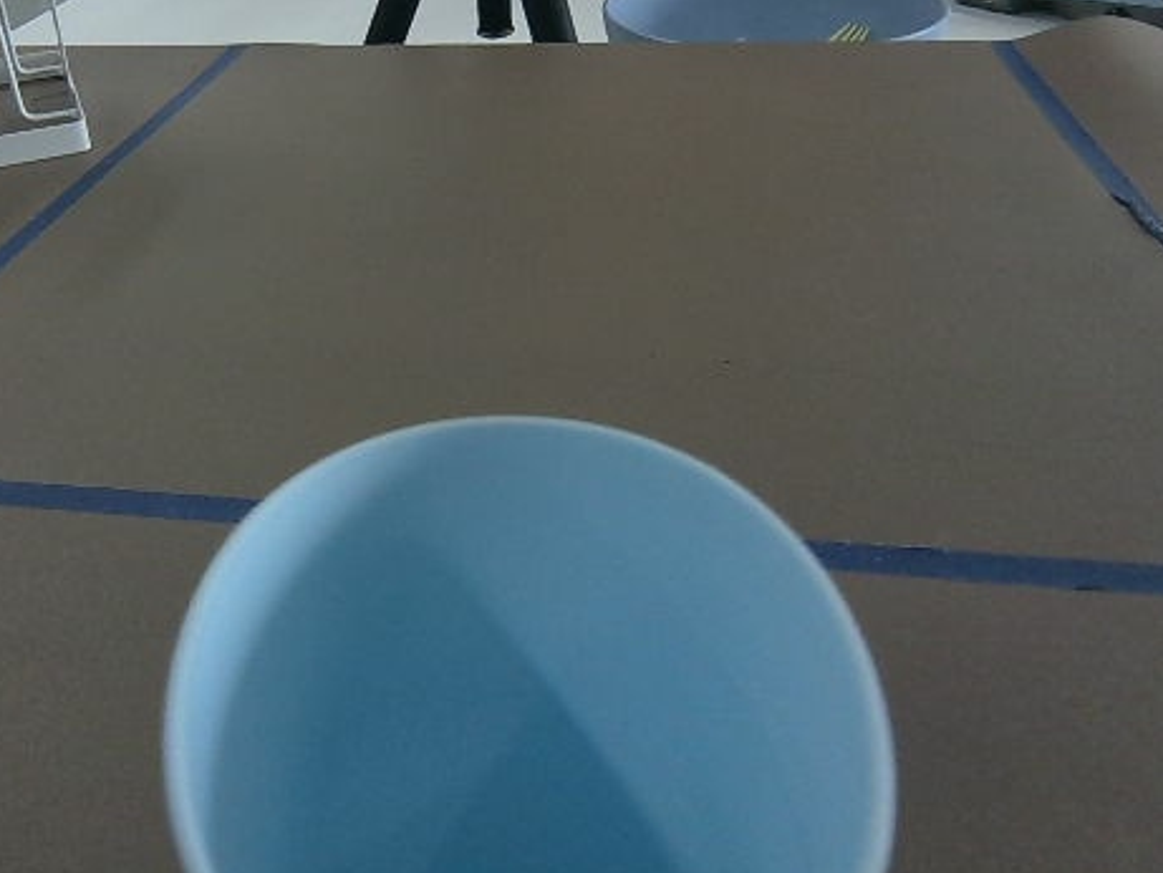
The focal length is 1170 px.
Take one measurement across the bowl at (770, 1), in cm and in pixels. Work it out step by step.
True span ~ 19.5 cm
Opposite edges: (606, 3), (947, 3)
Span in pixels = 947 - 606 = 341 px
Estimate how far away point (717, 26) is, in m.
0.77
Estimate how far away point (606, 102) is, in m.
0.54
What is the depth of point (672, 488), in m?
0.17
